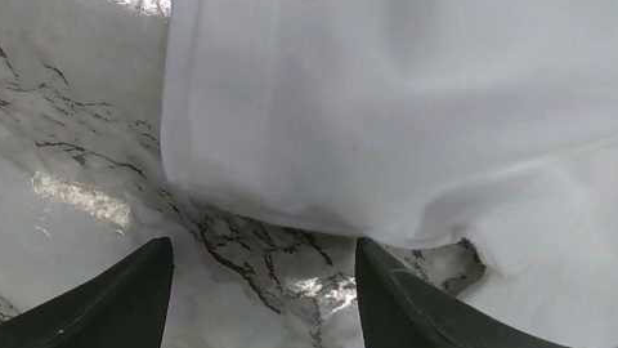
forward end effector travel left to the fabric near x=419, y=59 (millimetres) = 38
the fabric near x=419, y=59 left/right of gripper = right
